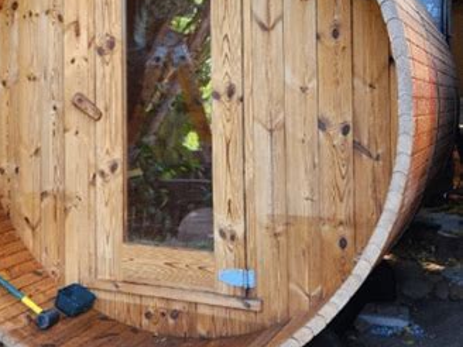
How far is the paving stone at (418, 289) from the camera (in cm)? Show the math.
Edge pixels: (400, 288), (433, 287)
Real span ≈ 21.1 cm
Apparent span = √((433 − 400)² + (288 − 287)²) = 33 px
Focal length ≈ 730 px
Distance from the camera = focal length × real span ÷ apparent span = 730 × 21.1 ÷ 33 = 466.8 cm
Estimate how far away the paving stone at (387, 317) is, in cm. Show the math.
Edge pixels: (357, 319), (410, 319)
Real span ≈ 31.2 cm
Apparent span = 410 − 357 = 53 px
Distance from the camera = focal length × real span ÷ apparent span = 730 × 31.2 ÷ 53 = 429.7 cm
